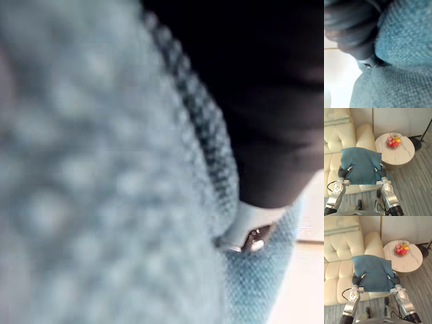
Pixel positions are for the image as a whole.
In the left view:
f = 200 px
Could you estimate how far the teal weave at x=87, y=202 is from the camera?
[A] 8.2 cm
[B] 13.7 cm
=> A
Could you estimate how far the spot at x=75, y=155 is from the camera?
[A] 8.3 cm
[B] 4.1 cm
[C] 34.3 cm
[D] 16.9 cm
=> A
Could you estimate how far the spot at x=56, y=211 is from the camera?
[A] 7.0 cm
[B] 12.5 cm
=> A
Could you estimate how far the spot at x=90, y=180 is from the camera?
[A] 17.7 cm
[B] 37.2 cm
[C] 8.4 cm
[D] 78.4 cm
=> C
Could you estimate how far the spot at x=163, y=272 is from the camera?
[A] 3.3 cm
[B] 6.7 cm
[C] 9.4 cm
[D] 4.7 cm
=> C
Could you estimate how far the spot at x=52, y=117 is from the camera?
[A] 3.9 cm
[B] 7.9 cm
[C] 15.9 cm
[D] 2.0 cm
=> B
